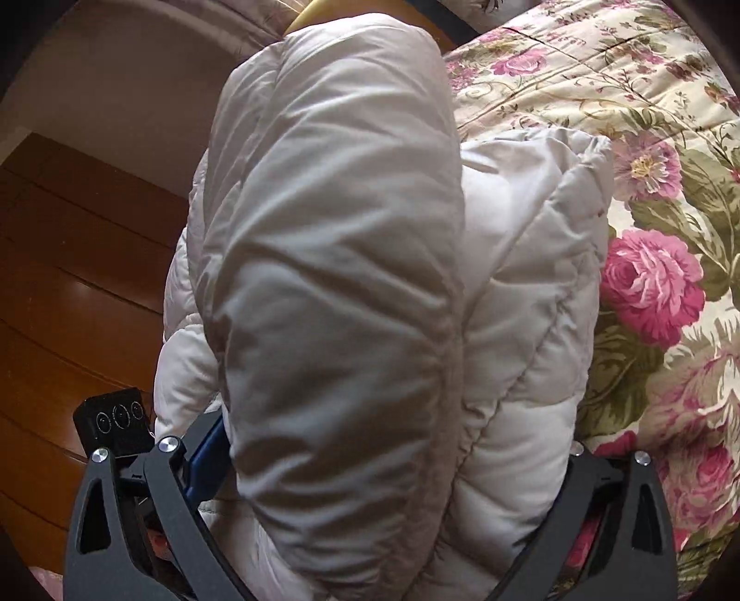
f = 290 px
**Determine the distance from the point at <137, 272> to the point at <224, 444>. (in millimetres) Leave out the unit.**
1534

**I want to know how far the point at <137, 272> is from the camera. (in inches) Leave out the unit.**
43.0

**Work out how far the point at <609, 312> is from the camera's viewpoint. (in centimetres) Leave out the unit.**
9.9

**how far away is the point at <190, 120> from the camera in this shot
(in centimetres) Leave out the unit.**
101.6

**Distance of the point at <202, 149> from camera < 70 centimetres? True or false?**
False.

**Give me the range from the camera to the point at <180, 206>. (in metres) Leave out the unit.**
1.387

